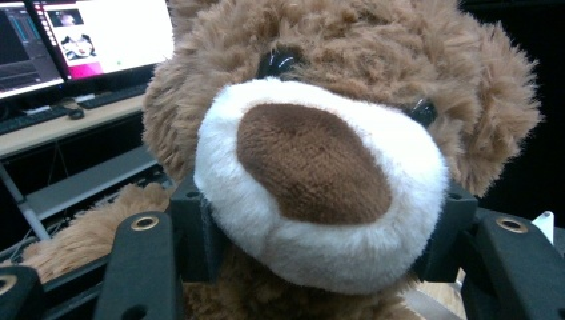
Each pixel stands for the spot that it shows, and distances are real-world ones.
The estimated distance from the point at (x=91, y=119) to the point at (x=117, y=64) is 0.47 m.
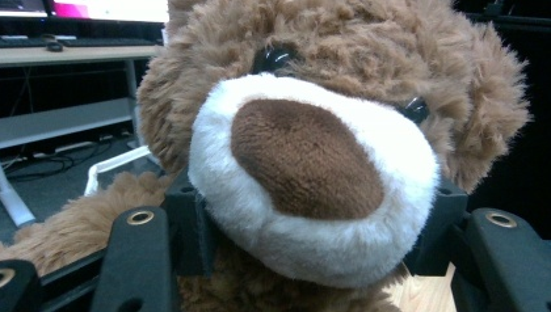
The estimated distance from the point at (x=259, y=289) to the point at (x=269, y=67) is 0.07 m.
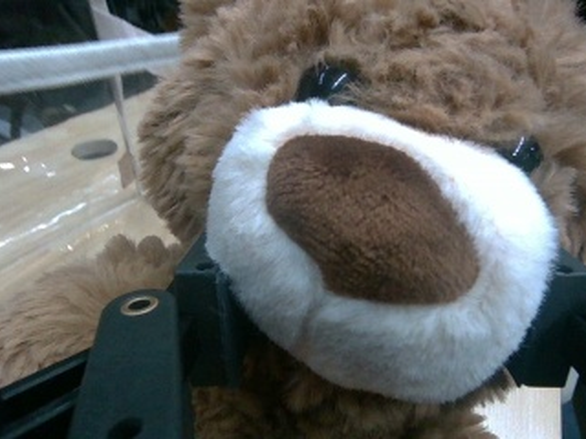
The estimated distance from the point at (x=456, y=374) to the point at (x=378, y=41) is 0.07 m.
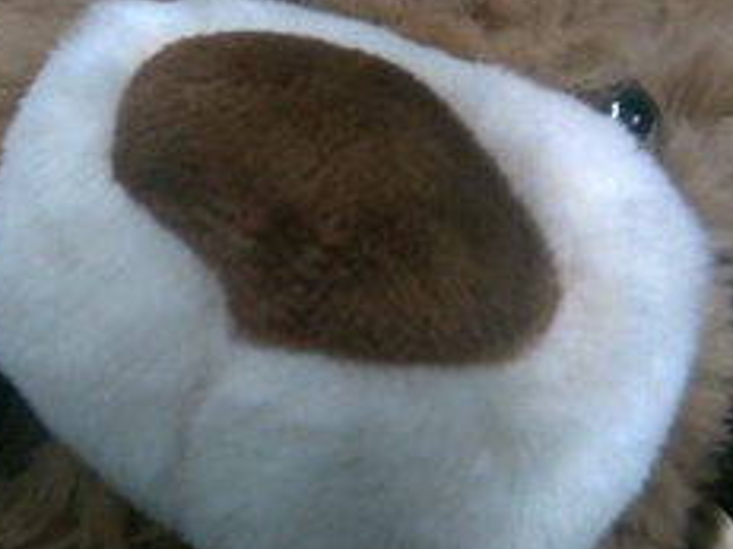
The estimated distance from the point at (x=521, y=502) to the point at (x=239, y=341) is 0.03 m.
